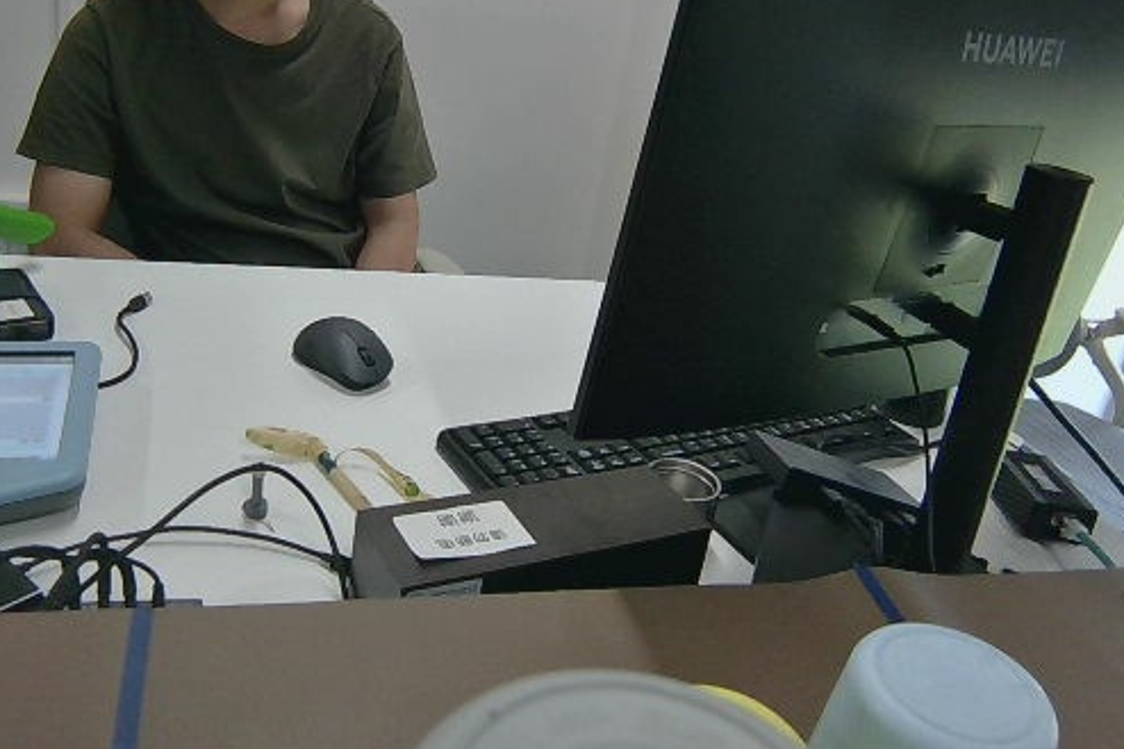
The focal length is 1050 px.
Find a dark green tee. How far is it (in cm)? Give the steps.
Location: (240, 149)
Edges: (35, 103), (421, 127)
Span in the image = √((421 − 35)² + (127 − 103)²) = 387 px
True span ≈ 48.9 cm
Depth = focal length × true span ÷ span in the image = 1050 × 48.9 ÷ 387 = 132.7 cm
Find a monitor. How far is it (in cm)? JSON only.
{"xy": [852, 92], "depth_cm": 61.9}
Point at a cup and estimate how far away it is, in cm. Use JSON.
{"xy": [938, 729], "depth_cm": 28.4}
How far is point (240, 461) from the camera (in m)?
0.82
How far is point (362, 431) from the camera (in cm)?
88.7
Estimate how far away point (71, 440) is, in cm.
75.8
